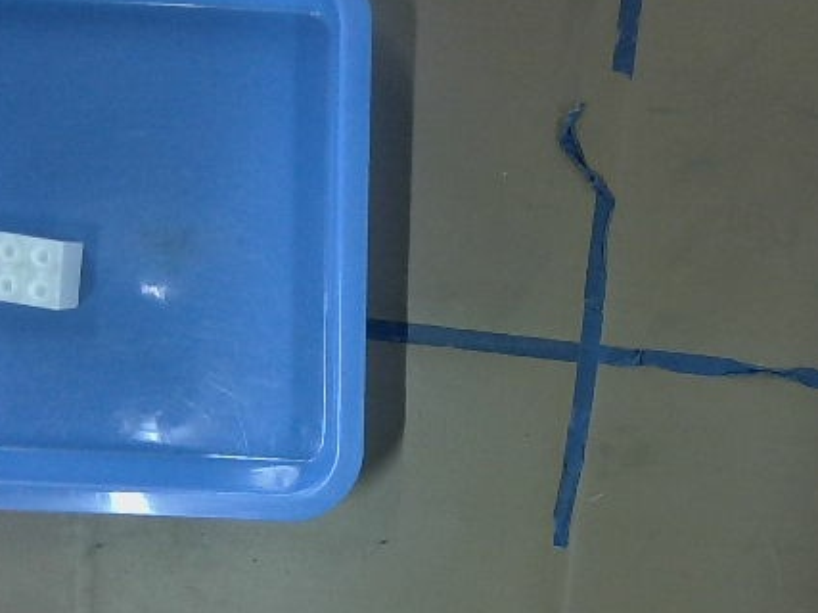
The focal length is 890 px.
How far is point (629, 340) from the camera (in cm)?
44.3
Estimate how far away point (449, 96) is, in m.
0.42
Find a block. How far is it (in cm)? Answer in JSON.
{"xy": [37, 272], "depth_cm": 41.9}
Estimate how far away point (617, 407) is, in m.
0.45
